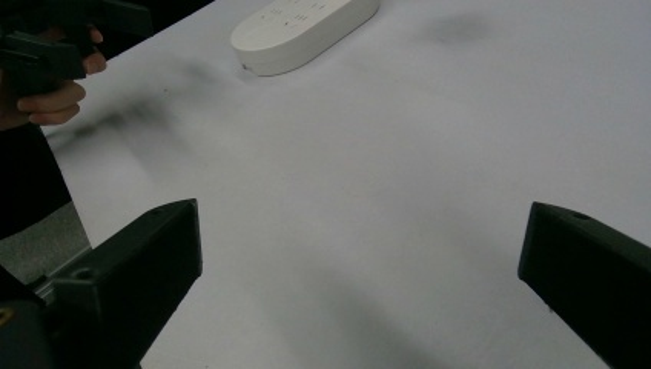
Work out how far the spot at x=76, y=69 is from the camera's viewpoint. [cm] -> 22.4
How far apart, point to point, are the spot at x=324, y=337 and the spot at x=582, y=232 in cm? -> 12.5
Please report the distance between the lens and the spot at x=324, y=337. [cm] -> 16.4
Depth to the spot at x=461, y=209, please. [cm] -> 18.7
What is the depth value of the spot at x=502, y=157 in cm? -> 20.2
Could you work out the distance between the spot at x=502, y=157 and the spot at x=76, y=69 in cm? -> 28.4
